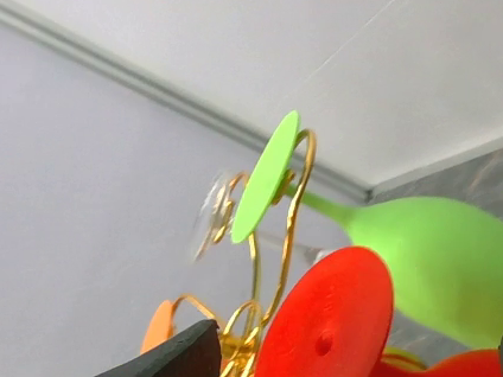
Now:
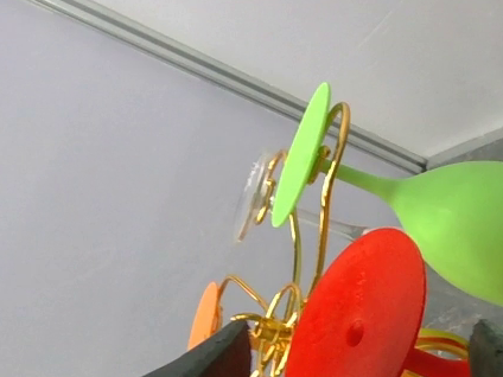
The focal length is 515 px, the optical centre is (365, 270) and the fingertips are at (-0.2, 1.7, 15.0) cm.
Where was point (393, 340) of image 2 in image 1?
[362, 350]
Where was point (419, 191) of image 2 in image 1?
[373, 219]
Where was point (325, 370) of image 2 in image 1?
out of view
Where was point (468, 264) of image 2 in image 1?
[414, 290]
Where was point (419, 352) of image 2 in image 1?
[383, 364]
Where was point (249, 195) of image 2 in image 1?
[207, 214]
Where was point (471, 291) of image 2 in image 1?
[415, 316]
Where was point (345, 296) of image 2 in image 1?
[314, 309]
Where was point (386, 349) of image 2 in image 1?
[355, 358]
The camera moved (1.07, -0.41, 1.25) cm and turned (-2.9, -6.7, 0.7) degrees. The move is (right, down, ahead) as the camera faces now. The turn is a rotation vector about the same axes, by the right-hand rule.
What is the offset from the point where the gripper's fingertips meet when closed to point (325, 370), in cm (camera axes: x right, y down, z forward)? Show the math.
In image 1: out of view, so can't triangulate
Depth by eye ≈ 17.3 cm
Right of the camera = (x - centre x) × depth / focal length = (325 - 365) × 17.3 / 515 = -1.3 cm
Down from the camera = (y - centre y) × depth / focal length = (370 - 270) × 17.3 / 515 = 3.4 cm
From the fingertips = (right, down, depth) - fingertips = (-1.3, 3.4, 17.3) - (-0.2, 1.7, 15.0) = (-1.1, 1.7, 2.3) cm
Between the fingers? no
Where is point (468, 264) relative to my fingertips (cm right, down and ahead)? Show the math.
In image 1: (414, 290)
Lens distortion: small
Without the rotation = (414, 290) rotated by (2.9, 6.7, -0.7) degrees = (476, 263)
Disparity in x = 476 - 468 = 8 px, too small to triangulate
Depth by eye ≈ 26.0 cm
Right of the camera = (x - centre x) × depth / focal length = (468 - 365) × 26.0 / 515 = 5.2 cm
Down from the camera = (y - centre y) × depth / focal length = (264 - 270) × 26.0 / 515 = -0.3 cm
From the fingertips = (right, down, depth) - fingertips = (5.2, -0.3, 26.0) - (-0.2, 1.7, 15.0) = (5.4, -2.0, 11.0) cm
Between the fingers? no
